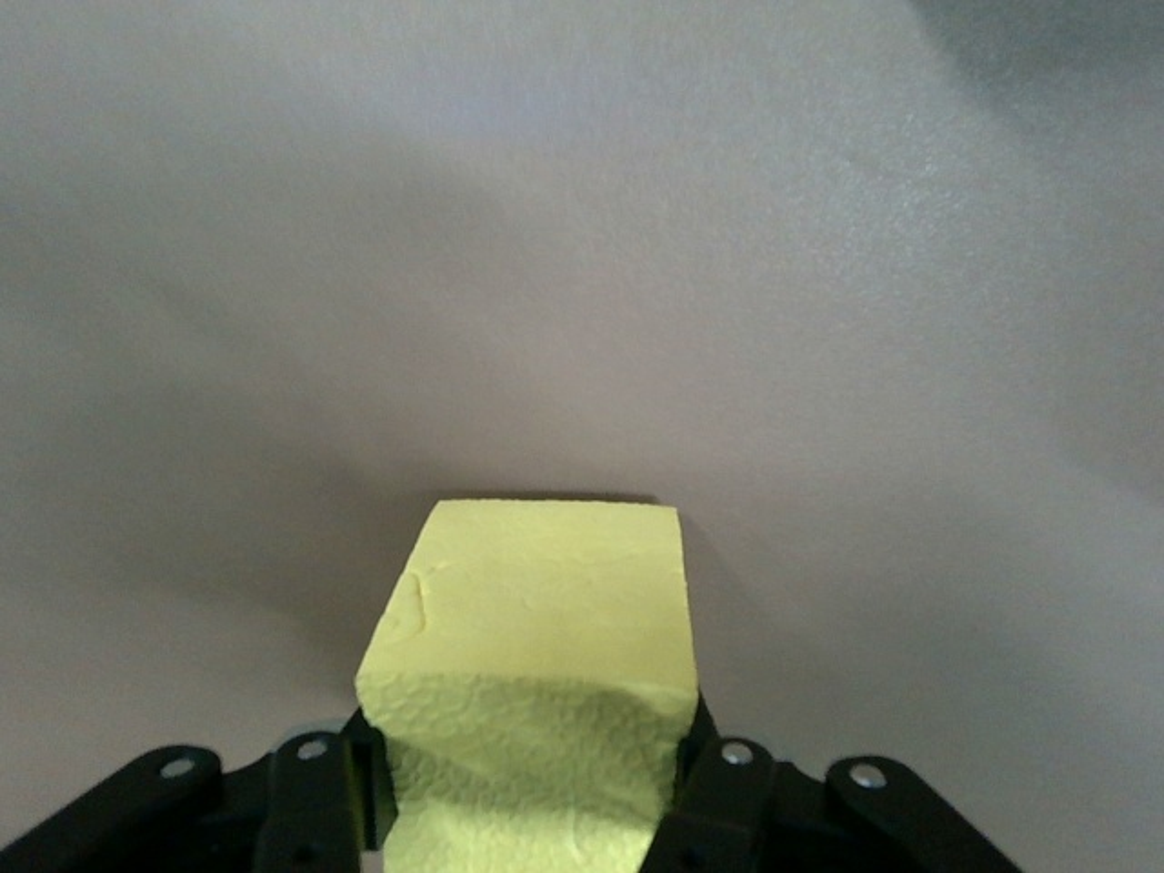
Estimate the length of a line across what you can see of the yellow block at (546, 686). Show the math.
Real size ~ 5.6 cm
Edges: (357, 686), (695, 686)
Size in pixels = 695 - 357 = 338 px
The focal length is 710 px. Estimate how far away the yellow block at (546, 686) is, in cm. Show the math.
Depth = focal length * real size / size in pixels = 710 * 5.6 / 338 = 11.8 cm
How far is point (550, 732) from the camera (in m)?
0.117
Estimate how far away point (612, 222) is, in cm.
15.7
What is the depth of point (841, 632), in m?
0.189
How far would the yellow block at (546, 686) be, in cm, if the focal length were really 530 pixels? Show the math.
Depth = focal length * real size / size in pixels = 530 * 5.6 / 338 = 8.8 cm
